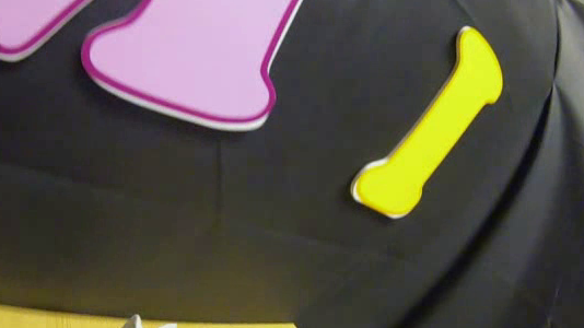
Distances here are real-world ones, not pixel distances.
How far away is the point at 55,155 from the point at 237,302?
0.331 metres

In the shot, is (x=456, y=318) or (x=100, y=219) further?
(x=456, y=318)

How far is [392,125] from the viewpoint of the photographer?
0.363 meters

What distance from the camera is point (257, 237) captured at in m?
0.355

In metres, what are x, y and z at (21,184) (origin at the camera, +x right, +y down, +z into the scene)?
(-0.190, 0.008, 0.195)

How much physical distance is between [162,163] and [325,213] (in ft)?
0.657

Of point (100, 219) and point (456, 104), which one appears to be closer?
point (100, 219)

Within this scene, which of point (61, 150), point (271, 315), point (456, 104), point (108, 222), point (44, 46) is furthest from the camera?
point (271, 315)

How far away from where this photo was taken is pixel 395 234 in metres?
0.495

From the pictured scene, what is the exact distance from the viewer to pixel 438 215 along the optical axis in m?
0.530

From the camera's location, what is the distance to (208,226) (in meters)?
0.311

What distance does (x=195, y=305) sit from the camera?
39.1cm

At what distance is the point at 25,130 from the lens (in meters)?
0.181

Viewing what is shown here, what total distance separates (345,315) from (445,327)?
0.243 meters

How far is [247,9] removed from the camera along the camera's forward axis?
22.2 centimetres

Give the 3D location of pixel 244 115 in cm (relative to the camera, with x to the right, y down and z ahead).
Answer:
(-3.4, -4.2, 26.5)

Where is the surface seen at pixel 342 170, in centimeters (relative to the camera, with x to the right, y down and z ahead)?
(5.3, 0.5, 36.0)

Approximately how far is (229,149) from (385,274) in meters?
0.416

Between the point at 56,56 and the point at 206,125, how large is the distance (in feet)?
0.396

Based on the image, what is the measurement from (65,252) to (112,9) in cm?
23.1

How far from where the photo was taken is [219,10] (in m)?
0.212

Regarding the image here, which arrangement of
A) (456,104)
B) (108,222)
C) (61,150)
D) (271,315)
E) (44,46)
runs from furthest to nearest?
1. (271,315)
2. (456,104)
3. (108,222)
4. (61,150)
5. (44,46)

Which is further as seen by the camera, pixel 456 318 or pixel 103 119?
pixel 456 318
